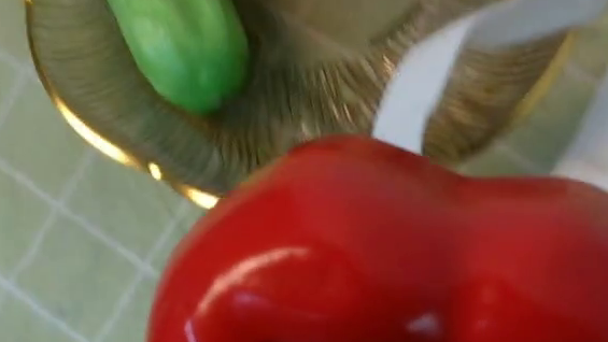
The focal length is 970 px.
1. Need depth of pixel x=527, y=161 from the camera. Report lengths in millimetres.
That's 363 mm.
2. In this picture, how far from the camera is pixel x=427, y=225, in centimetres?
The camera is 10.7 cm from pixel x=427, y=225.
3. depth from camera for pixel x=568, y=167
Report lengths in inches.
13.9 in or so.
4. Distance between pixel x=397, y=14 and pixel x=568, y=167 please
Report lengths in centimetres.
I'd say 9.1 cm.
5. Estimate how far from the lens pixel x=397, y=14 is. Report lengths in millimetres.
About 385 mm from the camera.
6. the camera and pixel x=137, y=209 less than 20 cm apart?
no
